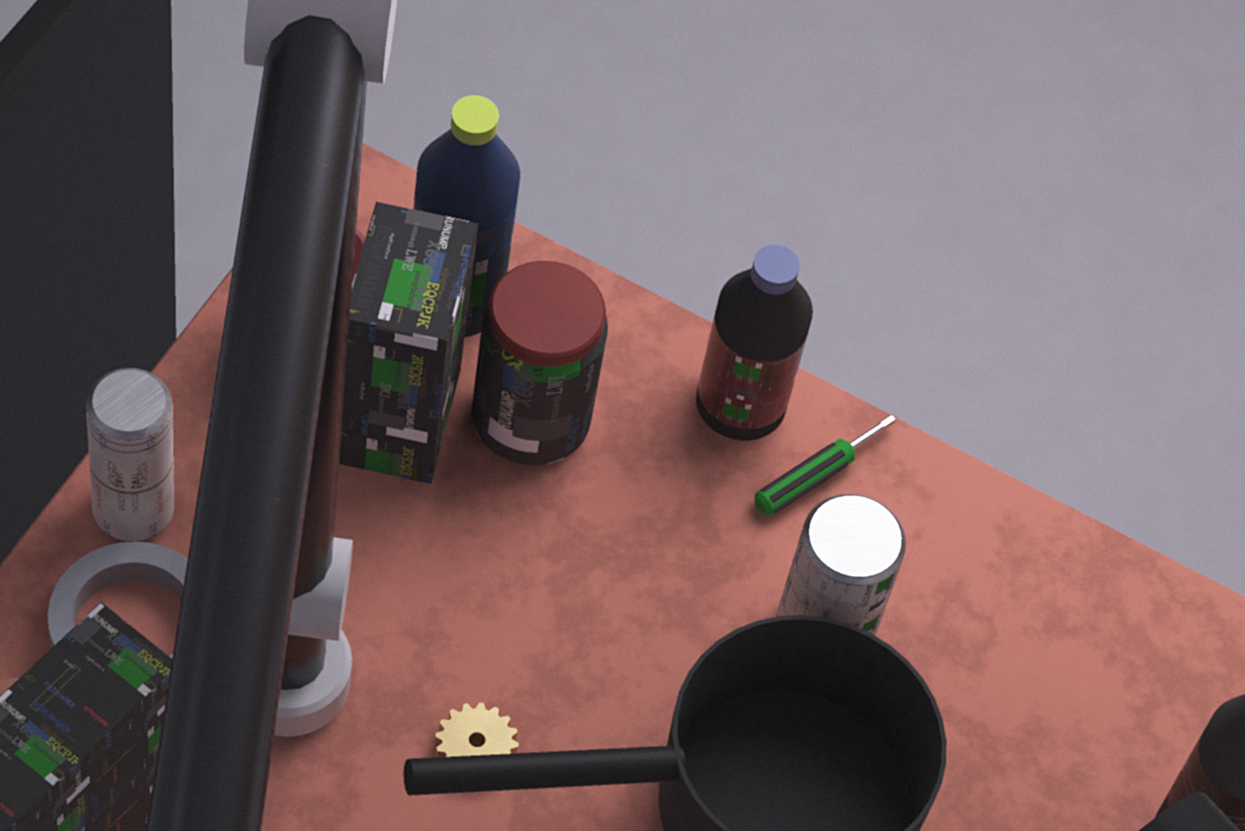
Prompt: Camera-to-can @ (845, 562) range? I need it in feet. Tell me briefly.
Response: Maybe 6.6 feet.

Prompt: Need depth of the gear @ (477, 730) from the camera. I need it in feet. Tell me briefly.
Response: Its depth is about 6.7 feet.

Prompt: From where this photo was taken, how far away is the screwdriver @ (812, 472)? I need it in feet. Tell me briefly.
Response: Approximately 7.1 feet.

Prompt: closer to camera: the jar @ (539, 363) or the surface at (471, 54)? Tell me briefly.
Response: The jar @ (539, 363) is closer to the camera.

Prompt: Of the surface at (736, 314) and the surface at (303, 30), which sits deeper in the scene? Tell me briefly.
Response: The surface at (736, 314) lies farther out.

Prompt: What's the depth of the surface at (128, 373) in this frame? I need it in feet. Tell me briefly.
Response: It's roughly 6.6 feet from the lens.

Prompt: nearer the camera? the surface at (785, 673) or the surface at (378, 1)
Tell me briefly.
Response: The surface at (378, 1), I think.

